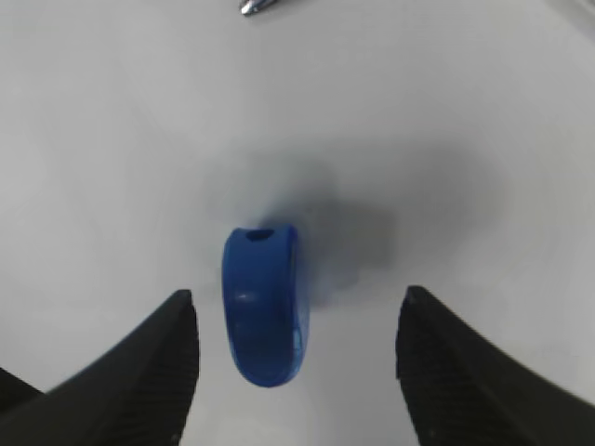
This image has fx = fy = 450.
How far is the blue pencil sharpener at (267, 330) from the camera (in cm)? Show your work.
Actual size ~ 4.3 cm
Endpoints: (257, 228), (274, 387)
Size in the image = sqrt((274 - 257)**2 + (387 - 228)**2) = 160 px
Distance = focal length * actual size / size in the image = 450 * 4.3 / 160 = 12.1 cm
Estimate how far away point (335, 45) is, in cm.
12.3
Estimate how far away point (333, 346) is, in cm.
16.2
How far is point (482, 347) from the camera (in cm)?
8.7
